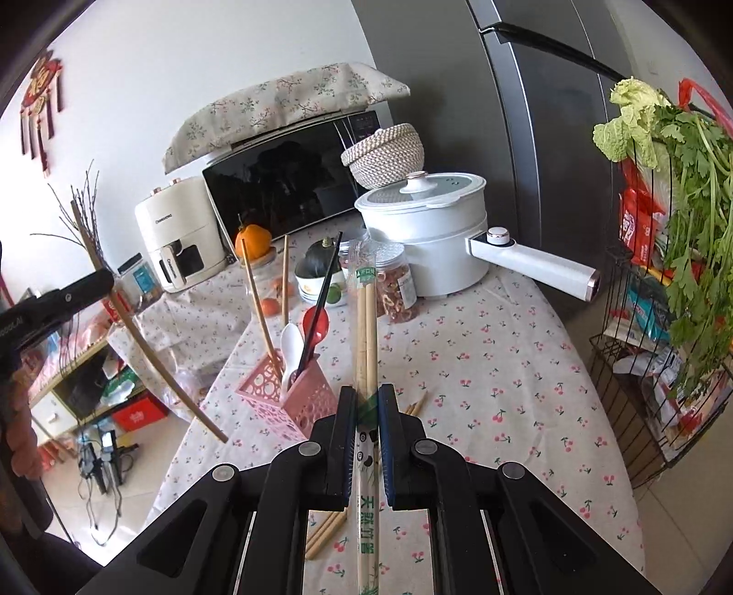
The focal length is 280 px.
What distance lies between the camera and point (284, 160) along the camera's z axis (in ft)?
1.830

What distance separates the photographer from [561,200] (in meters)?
0.484

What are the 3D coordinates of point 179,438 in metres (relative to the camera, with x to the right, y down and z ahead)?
(-0.674, 0.413, 0.778)

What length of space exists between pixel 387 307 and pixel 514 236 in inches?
15.32

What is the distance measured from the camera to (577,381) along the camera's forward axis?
26.8cm

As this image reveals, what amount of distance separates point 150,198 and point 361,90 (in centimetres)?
59.4

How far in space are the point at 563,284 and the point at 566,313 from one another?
0.542 metres

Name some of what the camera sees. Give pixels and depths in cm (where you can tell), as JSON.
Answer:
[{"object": "clear printed wrapper", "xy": [367, 321]}, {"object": "pink perforated utensil basket", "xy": [293, 408], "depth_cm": 26.4}, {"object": "red spoon", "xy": [320, 323], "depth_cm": 25.7}, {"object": "white electric pot", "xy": [426, 224], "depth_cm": 38.8}, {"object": "white spoon", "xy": [292, 343], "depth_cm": 28.7}]

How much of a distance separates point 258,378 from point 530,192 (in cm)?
60.2

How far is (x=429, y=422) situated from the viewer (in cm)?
30.2

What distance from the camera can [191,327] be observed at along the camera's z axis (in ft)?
2.248

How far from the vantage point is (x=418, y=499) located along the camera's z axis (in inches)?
2.60

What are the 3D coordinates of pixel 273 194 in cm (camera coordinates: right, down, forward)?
(-22.6, -30.3, 59.1)

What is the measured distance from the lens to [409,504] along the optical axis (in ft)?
0.217

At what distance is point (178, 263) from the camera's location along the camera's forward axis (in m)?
0.618

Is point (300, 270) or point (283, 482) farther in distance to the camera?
point (300, 270)

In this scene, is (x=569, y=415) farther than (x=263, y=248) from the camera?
No

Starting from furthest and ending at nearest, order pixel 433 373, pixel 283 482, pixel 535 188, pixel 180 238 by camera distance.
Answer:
pixel 180 238
pixel 535 188
pixel 433 373
pixel 283 482
